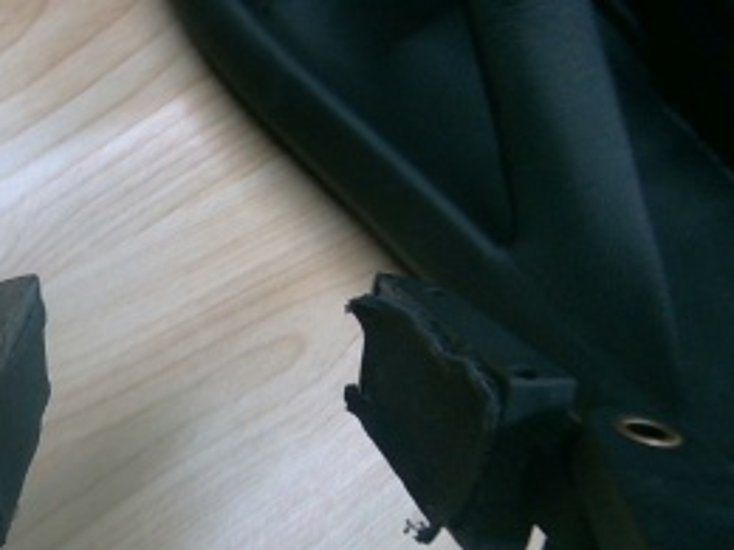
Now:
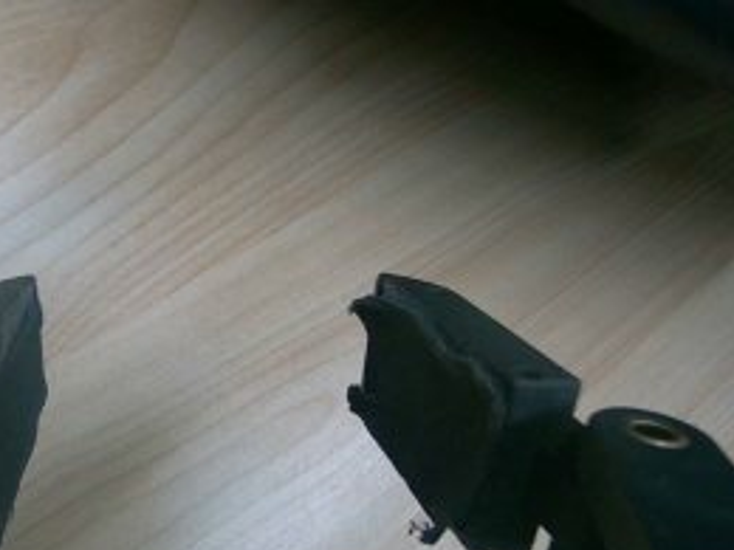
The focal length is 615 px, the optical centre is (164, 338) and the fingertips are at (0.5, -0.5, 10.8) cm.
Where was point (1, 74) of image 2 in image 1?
out of view
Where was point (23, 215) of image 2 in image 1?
out of view
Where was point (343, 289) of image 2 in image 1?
[316, 231]
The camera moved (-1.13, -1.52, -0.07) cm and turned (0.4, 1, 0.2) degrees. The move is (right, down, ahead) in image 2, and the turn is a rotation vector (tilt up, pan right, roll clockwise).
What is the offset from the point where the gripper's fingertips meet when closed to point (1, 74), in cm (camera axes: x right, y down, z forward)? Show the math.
Same point in image 1: out of view, so can't triangulate
Estimated depth ≈ 17.3 cm
Right of the camera = (x - centre x) × depth / focal length = (1 - 164) × 17.3 / 615 = -4.6 cm
Down from the camera = (y - centre y) × depth / focal length = (74 - 338) × 17.3 / 615 = -7.4 cm
Offset = (right, down, depth) - fingertips = (-4.6, -7.4, 17.3) - (0.5, -0.5, 10.8) = (-5.1, -6.9, 6.5) cm
Would the fingertips close on that exact spot? no
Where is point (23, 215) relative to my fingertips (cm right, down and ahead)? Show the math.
Same point in image 1: out of view, so can't triangulate
Estimated depth ≈ 16.3 cm
Right of the camera = (x - centre x) × depth / focal length = (23 - 164) × 16.3 / 615 = -3.7 cm
Down from the camera = (y - centre y) × depth / focal length = (215 - 338) × 16.3 / 615 = -3.3 cm
Offset = (right, down, depth) - fingertips = (-3.7, -3.3, 16.3) - (0.5, -0.5, 10.8) = (-4.2, -2.8, 5.5) cm
Would the fingertips close on that exact spot? no
